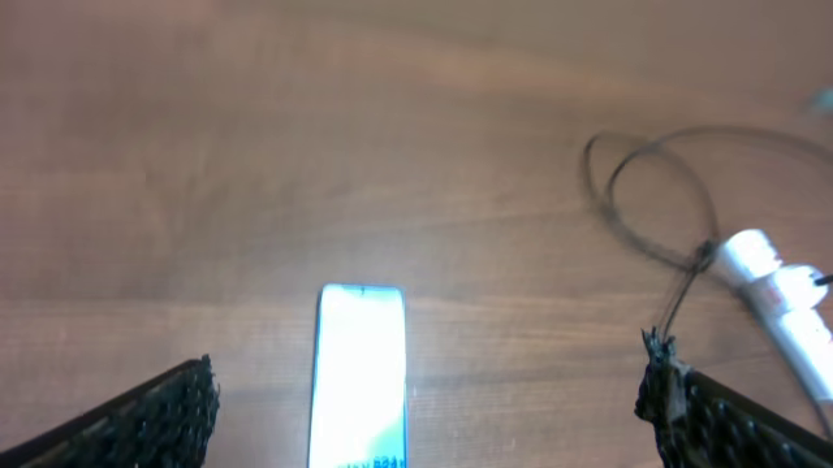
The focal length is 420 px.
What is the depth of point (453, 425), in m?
0.360
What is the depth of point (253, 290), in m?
0.360
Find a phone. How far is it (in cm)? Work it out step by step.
Pixel: (359, 408)
Endpoints: (315, 375), (405, 375)
Span in pixels = 405 - 315 = 90 px
Physical span ≈ 7.5 cm
Depth = focal length * physical span / span in pixels = 420 * 7.5 / 90 = 35.0 cm
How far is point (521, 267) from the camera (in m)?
0.448
